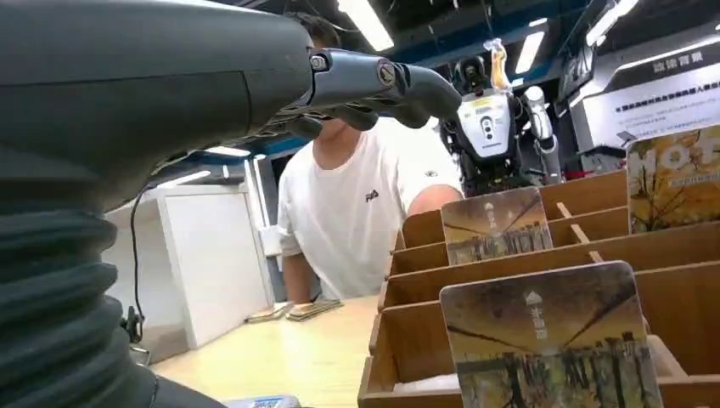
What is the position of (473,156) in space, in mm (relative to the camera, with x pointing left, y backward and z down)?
(-634, -2046, -277)

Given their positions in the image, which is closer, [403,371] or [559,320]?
[559,320]

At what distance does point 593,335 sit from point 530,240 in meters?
0.093

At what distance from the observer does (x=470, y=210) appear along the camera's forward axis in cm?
20.7

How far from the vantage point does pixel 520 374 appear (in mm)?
110

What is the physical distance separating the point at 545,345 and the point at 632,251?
3.36 inches

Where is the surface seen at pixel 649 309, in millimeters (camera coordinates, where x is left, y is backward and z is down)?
(-111, -139, 39)

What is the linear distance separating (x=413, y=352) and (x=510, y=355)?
0.068 metres

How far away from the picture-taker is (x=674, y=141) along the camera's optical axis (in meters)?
0.148

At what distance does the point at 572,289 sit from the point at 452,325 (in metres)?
0.036

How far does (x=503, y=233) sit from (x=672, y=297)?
7.6 centimetres

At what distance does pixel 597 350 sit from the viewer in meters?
0.103

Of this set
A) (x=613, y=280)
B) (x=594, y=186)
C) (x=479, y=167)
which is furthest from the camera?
(x=479, y=167)

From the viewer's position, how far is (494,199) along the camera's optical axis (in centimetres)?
20.4

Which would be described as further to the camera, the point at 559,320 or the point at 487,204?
the point at 487,204

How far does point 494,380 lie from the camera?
0.113 metres

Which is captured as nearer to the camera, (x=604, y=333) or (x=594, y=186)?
(x=604, y=333)

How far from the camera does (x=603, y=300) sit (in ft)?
0.335

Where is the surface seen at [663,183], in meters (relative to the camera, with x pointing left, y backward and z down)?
(-0.128, -0.154, -0.010)

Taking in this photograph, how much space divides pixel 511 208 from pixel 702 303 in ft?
0.282

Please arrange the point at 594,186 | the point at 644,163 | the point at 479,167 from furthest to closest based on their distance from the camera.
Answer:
1. the point at 479,167
2. the point at 594,186
3. the point at 644,163

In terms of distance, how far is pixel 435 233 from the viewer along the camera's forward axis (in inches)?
9.59

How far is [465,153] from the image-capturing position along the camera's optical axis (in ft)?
6.856
